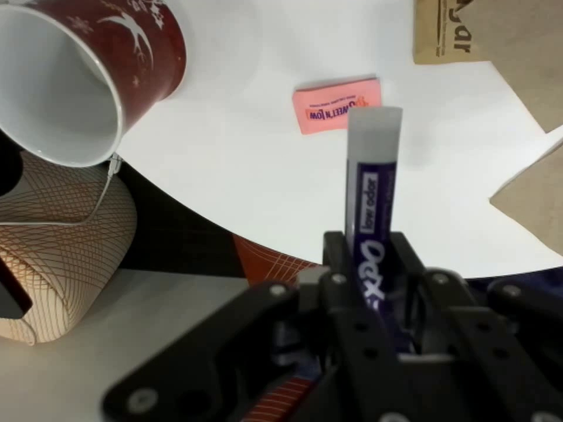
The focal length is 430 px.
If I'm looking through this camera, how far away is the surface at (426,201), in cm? Its depth is about 34.1 centimeters.
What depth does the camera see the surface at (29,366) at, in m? Its depth is about 1.292 meters.
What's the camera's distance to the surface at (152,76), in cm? 26.3 centimeters or so.
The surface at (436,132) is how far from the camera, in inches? Close to 11.9 inches.
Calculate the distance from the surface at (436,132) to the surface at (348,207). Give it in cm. Somewhere around 17.5 centimeters.
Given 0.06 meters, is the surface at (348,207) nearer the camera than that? Nope
